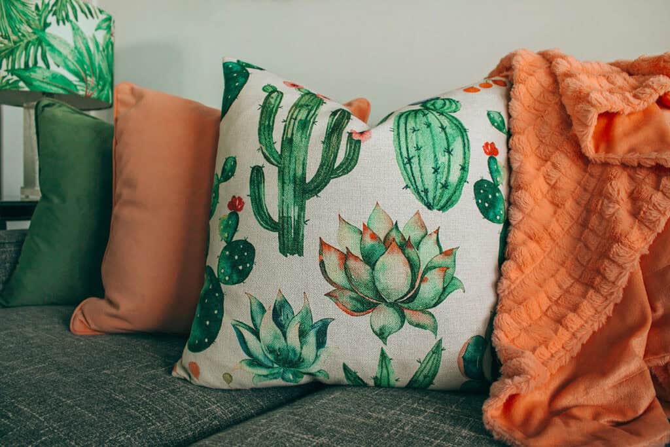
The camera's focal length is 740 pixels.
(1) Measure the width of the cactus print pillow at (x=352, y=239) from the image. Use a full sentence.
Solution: The span of the cactus print pillow at (x=352, y=239) from edge to edge is 53.7 cm.
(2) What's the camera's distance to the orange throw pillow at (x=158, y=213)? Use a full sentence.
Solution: The orange throw pillow at (x=158, y=213) sits 118.3 cm from the camera.
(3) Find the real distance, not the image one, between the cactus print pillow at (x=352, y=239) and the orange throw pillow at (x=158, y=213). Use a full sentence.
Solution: Taking depth into account, the cactus print pillow at (x=352, y=239) and the orange throw pillow at (x=158, y=213) are 37.7 cm apart.
